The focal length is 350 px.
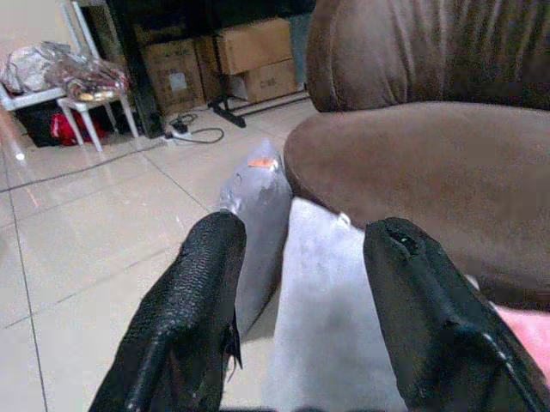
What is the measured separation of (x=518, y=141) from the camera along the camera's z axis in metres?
0.56

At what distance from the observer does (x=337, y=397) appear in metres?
0.44

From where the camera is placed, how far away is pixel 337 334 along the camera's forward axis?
426mm

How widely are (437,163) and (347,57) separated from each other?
373mm

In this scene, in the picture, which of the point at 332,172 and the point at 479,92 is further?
the point at 479,92

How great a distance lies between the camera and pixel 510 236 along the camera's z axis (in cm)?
41.5

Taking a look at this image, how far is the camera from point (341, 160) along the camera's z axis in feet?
1.96

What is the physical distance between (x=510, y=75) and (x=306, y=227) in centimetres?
60.0

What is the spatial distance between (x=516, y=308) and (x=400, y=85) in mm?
589

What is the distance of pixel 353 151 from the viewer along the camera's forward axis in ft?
1.99

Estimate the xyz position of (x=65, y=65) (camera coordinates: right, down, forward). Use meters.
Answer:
(-0.986, -0.648, 1.620)

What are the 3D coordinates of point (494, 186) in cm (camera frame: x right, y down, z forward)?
(29.3, -2.4, 47.1)

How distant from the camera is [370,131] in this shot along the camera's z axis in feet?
2.12

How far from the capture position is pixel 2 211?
4.598 ft

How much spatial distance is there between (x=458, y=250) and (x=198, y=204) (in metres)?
1.01

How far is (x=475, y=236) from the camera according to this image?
428 mm

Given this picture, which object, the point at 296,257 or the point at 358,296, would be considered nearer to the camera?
the point at 358,296

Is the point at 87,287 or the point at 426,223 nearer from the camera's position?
the point at 426,223

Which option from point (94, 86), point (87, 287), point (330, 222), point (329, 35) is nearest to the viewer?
point (330, 222)

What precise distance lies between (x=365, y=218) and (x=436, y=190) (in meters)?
0.10

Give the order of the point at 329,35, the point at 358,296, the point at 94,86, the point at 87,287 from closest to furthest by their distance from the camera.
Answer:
the point at 358,296, the point at 329,35, the point at 87,287, the point at 94,86

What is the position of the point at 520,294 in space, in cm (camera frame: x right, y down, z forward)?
(27.7, 10.3, 39.7)
